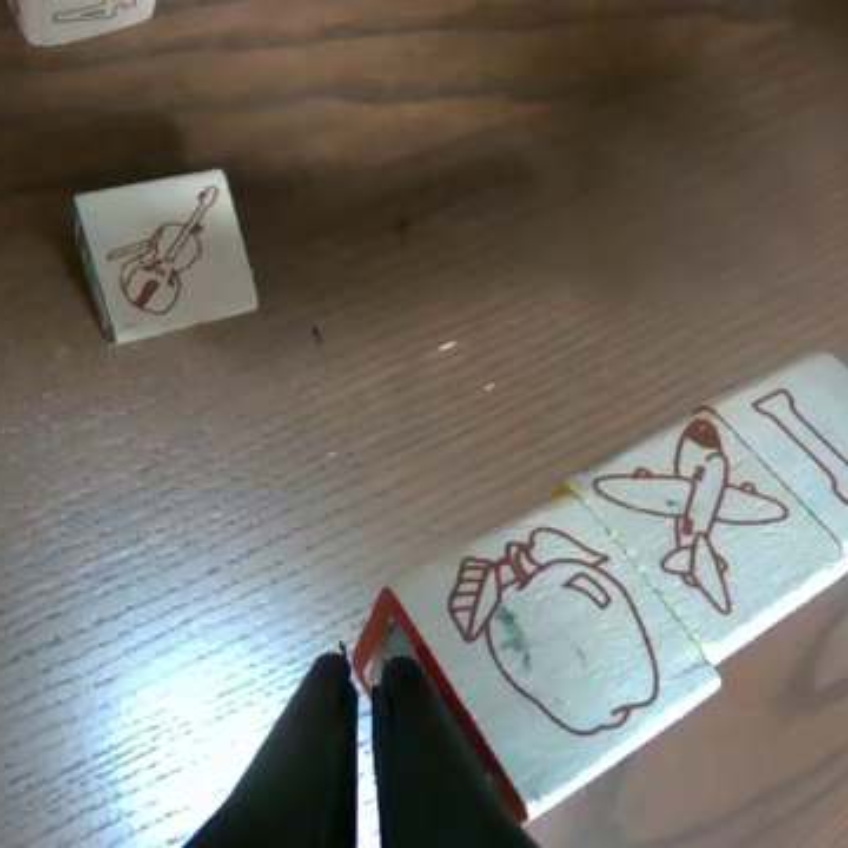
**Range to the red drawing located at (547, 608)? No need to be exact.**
9 centimeters

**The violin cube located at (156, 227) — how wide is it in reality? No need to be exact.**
3 centimeters

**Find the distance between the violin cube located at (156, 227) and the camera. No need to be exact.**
15 centimeters

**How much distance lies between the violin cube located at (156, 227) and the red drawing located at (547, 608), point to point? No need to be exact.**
11 centimeters

